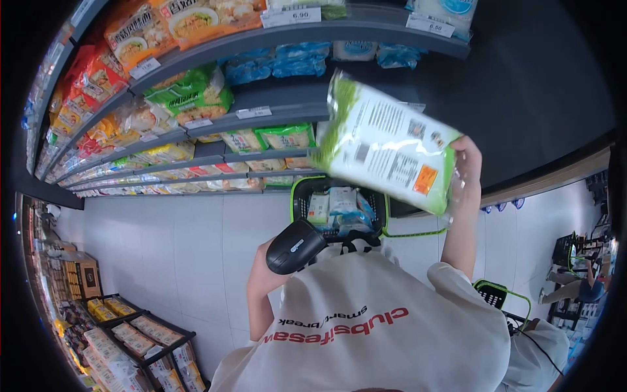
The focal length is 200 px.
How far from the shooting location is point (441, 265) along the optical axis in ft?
1.04

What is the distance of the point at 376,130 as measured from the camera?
0.786 ft

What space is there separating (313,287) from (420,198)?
272 millimetres

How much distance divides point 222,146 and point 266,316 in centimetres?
80.5

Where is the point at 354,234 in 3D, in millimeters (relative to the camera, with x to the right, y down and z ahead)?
(185, 229, 1036)

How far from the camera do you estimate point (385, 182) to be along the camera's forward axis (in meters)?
0.26

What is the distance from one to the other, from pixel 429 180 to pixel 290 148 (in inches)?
25.63

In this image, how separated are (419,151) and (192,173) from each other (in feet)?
4.31

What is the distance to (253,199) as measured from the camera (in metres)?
1.56

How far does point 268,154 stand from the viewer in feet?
2.88

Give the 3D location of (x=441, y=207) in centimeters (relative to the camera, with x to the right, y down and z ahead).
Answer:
(18.5, 2.5, 26.1)

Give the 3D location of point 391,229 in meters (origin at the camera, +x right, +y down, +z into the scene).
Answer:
(0.577, 0.310, 1.516)

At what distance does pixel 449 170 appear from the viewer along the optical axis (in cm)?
25.7

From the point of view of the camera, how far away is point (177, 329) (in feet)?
4.55

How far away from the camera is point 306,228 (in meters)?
0.31

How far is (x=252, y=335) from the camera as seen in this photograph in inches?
13.19

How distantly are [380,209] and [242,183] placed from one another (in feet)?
2.92

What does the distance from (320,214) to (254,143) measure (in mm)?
619
